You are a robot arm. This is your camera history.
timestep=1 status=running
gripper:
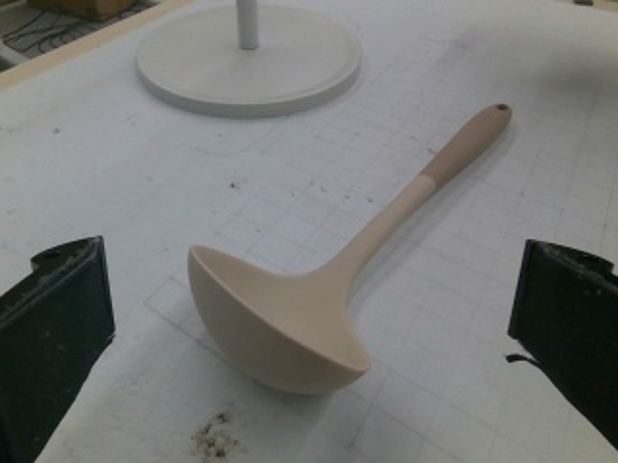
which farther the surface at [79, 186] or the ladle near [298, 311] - the surface at [79, 186]
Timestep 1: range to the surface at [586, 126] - 35.2 cm
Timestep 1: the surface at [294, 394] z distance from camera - 18.2 cm
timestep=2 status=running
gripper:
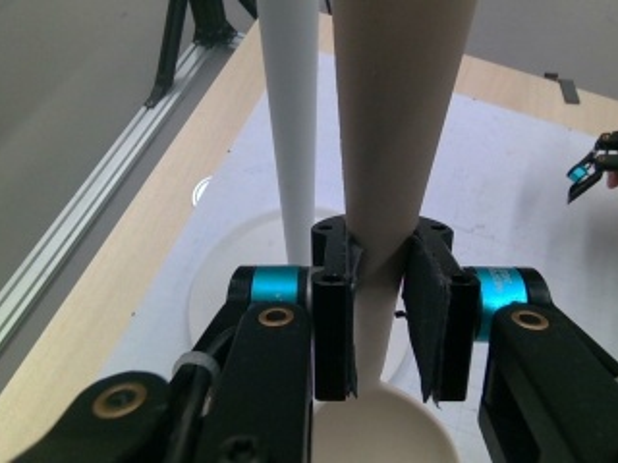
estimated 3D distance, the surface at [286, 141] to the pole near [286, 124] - 1.0 cm
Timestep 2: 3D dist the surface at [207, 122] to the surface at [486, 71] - 37.9 cm
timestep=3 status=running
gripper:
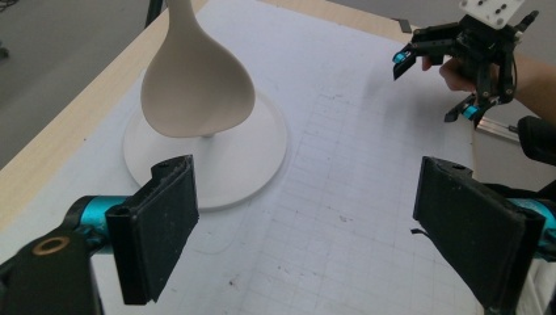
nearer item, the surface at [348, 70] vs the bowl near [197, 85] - the bowl near [197, 85]
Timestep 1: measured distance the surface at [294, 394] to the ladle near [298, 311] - 4.0 cm
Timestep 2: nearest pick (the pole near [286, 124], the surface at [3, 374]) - the pole near [286, 124]
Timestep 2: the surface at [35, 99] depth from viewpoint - 130.4 cm
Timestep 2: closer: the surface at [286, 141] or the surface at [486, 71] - the surface at [286, 141]
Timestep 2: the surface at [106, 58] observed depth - 138.1 cm
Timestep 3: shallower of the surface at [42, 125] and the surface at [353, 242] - the surface at [353, 242]
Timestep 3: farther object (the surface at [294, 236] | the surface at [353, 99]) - the surface at [353, 99]
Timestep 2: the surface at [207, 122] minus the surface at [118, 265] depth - 8.8 cm
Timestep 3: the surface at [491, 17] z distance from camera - 32.9 cm
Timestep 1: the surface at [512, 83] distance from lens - 39.7 cm
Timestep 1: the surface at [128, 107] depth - 33.0 cm
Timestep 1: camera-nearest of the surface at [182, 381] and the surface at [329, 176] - the surface at [182, 381]
